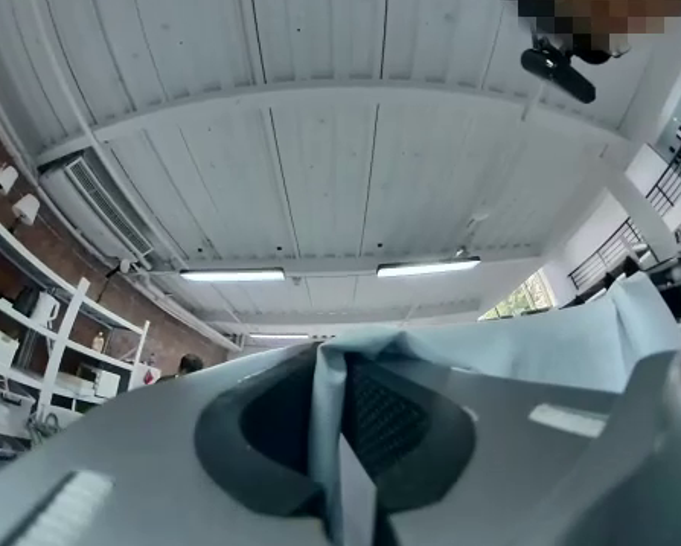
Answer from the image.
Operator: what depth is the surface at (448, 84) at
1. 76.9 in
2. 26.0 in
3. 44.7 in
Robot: 3
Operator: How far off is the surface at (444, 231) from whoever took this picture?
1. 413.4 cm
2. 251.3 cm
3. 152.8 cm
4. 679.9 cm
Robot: 2
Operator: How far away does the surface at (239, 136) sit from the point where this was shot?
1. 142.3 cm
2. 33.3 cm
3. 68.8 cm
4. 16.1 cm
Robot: 1
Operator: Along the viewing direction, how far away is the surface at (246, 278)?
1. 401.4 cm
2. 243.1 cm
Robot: 2
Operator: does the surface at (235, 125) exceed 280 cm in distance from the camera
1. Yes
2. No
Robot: 2
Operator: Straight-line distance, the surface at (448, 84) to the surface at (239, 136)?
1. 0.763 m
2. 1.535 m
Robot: 2
